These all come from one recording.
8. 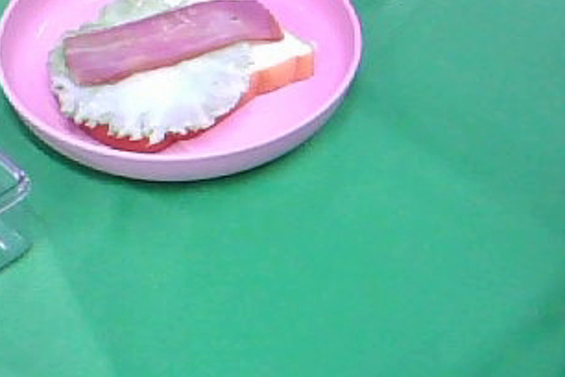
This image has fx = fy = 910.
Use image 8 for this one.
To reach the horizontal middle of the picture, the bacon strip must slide right.
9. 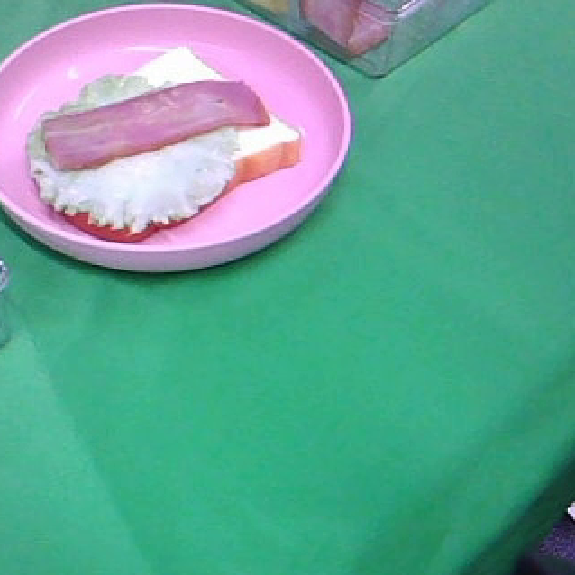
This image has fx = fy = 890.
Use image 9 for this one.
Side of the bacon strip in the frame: left.
